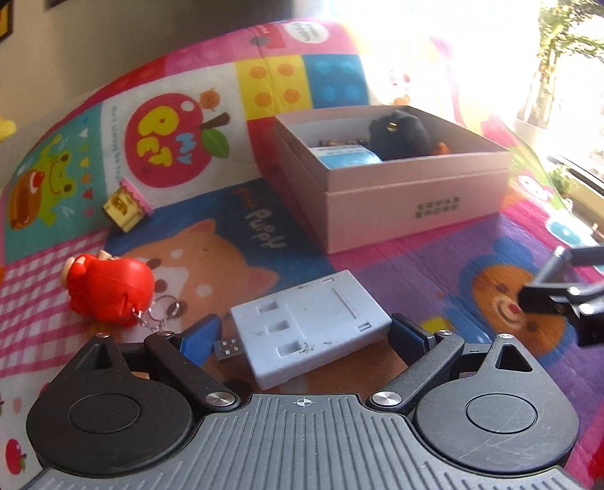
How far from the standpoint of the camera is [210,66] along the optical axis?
0.316 m

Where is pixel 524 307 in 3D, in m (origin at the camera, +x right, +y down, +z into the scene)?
(0.141, 0.038, 0.136)

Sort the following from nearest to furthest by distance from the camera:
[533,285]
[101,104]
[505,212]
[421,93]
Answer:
[533,285], [505,212], [101,104], [421,93]

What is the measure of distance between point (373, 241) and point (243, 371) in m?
0.136

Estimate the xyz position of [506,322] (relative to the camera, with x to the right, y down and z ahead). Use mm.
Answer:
(134, 48, 146)

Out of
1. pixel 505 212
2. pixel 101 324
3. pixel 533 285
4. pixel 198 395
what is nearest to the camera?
pixel 198 395

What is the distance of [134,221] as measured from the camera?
0.855 feet

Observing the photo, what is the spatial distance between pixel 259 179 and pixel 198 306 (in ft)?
0.624

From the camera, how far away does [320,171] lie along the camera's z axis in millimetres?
185

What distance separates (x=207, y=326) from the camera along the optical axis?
0.402 feet

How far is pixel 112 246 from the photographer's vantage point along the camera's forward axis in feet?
0.809

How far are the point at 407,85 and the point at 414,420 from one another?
1.636 ft

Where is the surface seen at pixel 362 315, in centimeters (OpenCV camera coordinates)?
(2.9, 3.2, 13.1)

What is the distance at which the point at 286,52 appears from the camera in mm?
341

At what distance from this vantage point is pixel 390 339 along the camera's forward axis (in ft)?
0.422

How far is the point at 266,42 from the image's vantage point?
0.338 m

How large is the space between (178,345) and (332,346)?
0.065 metres

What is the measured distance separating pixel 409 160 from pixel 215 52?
332 millimetres

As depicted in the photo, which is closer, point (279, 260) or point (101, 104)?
point (279, 260)

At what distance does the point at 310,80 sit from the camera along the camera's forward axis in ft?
1.162

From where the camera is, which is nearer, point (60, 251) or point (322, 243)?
point (322, 243)

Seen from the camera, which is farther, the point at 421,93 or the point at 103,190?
the point at 421,93

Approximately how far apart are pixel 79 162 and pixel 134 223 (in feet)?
0.461
